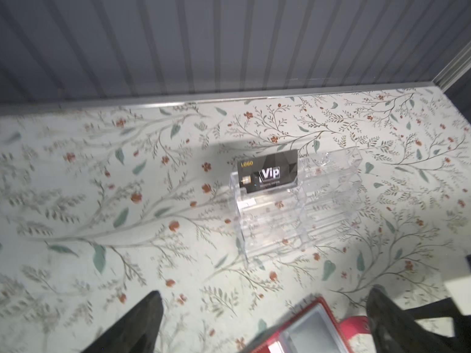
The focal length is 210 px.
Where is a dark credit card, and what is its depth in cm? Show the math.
Position in the image: (270, 171)
Edge pixels: (239, 178), (297, 165)
Apparent span = √((297 - 239)² + (178 - 165)²) = 59 px
Actual span ≈ 8.3 cm
Depth = focal length · actual span / apparent span = 210 · 8.3 / 59 = 29.5 cm
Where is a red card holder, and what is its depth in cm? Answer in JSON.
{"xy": [355, 325], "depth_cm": 29.0}
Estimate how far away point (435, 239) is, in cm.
38.6
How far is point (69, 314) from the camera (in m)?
0.248
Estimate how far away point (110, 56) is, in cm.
35.0
